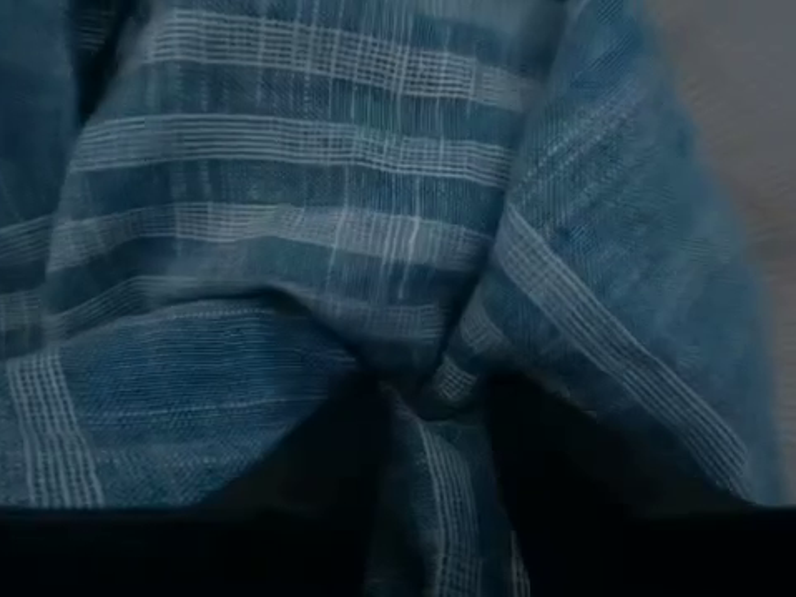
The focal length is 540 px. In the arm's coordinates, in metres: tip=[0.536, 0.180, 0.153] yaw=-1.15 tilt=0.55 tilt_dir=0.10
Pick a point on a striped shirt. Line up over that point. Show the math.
Striped shirt: pixel (432, 473)
Going straight down, the gripper lands at: (437, 396)
Offset right in the picture ≈ -0.007 m
Offset up in the picture ≈ -0.012 m
Picture right, in the arm's axes = (cos(yaw), sin(yaw)) = (cos(-1.15), sin(-1.15)) = (0.408, -0.913)
Picture up, in the arm's axes = (-sin(yaw), cos(yaw)) = (0.913, 0.408)
Move = offset right * picture right + offset up * picture up = -0.007 * (0.408, -0.913) + (-0.012) * (0.913, 0.408) = (-0.014, 0.001) m
Goal = tip + move = (0.536, 0.180) + (-0.014, 0.001) = (0.522, 0.181) m
Distance to move = sqrt((-0.014)^2 + 0.001^2) = 0.014 m
Lined up before moving (within 0.02 m)? 0.014 < 0.02, so yes
